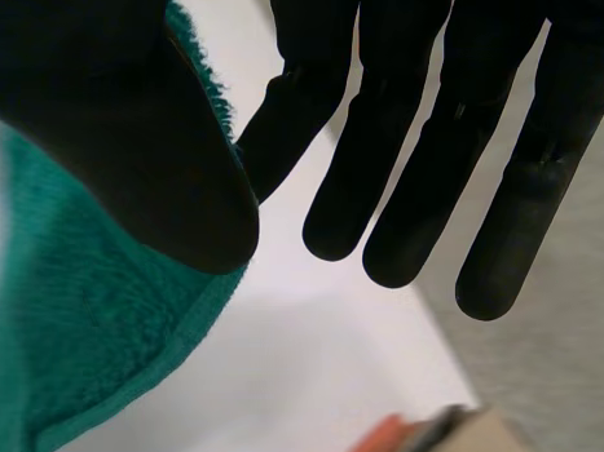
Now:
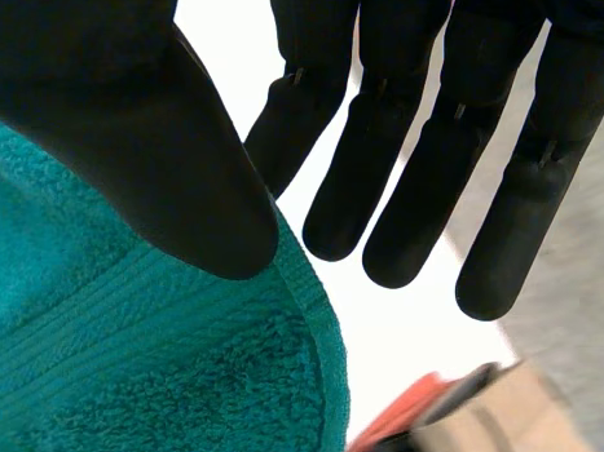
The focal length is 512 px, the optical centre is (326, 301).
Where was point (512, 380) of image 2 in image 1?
[483, 426]
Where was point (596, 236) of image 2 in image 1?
[555, 278]
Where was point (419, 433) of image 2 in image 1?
out of view
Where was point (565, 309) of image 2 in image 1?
[525, 349]
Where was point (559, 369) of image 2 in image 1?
[518, 410]
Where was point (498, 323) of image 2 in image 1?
[459, 362]
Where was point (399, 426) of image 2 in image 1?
out of view
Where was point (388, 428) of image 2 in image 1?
out of view
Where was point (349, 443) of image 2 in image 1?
out of view
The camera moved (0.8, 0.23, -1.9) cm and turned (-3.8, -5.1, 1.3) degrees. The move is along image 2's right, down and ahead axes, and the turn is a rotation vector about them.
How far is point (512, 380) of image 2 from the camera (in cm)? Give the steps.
In image 1: (483, 426)
Lens distortion: small
With the camera's turn undone = (483, 426) rotated by (3.8, 5.1, -1.3) degrees = (534, 390)
Parallax in x = 534 − 512 = 22 px
Pixels from centre = 534 − 326 = 208 px
Depth = (focal length × move right − pixels from centre × move ahead) ÷ parallax = (512 × 0.8 − 208 × (-1.9)) ÷ 22 = (409.6 − (-395.2)) ÷ 22 = 804.8 ÷ 22 = 36.6 cm
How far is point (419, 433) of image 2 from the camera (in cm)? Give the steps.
In image 1: out of view, so can't triangulate
Depth by eye ≈ 31.6 cm
